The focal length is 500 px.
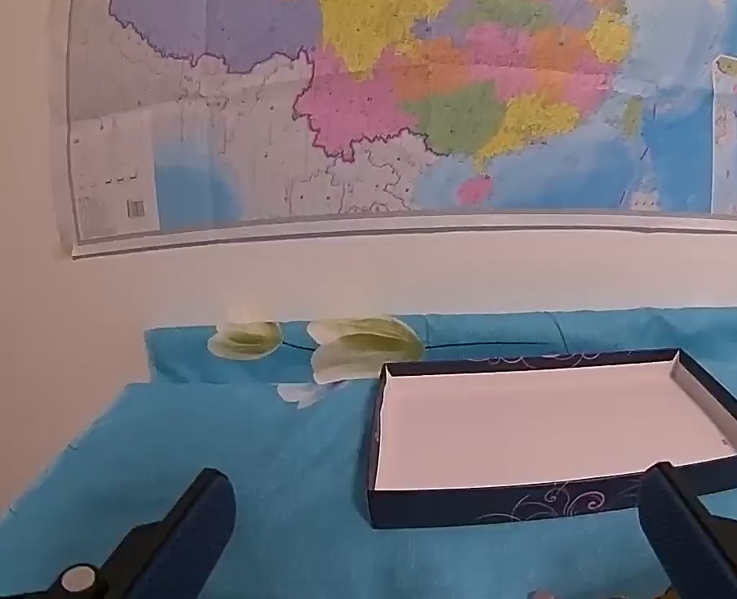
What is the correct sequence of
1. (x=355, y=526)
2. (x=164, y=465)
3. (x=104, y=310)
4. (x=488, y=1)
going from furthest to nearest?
(x=104, y=310) → (x=488, y=1) → (x=164, y=465) → (x=355, y=526)

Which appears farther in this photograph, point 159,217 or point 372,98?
point 159,217

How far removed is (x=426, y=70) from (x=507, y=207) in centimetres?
16.6

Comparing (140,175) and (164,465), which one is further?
(140,175)

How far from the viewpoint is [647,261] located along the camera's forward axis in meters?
0.498

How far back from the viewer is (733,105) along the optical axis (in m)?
0.430

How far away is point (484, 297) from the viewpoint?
20.97 inches

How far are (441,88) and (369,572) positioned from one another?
17.09 inches

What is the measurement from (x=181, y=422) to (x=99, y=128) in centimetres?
37.0

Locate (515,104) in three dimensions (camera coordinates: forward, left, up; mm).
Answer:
(469, -144, 201)

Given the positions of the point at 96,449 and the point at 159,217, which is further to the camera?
the point at 159,217

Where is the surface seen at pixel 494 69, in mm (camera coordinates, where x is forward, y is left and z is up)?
(461, -121, 235)

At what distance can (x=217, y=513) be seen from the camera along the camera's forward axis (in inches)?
3.86

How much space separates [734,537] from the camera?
0.212ft

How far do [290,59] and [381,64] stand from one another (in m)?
0.097

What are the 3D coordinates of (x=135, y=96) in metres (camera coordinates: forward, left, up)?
(0.513, 0.280, 0.239)

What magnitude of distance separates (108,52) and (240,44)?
0.182 meters

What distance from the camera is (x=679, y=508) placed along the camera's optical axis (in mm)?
79

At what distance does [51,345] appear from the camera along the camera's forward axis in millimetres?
624

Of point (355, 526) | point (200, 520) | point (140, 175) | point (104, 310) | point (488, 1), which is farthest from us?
point (104, 310)

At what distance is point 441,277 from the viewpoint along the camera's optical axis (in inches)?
20.97

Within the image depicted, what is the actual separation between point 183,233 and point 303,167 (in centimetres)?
16.2

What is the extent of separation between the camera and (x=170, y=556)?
0.256ft
